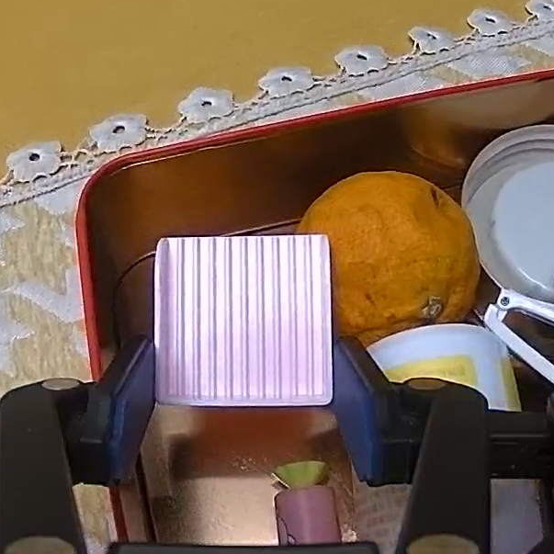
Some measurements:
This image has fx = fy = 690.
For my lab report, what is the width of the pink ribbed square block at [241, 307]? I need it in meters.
Looks like 0.041 m.
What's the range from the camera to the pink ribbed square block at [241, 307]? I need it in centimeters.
Maybe 15.8 cm.
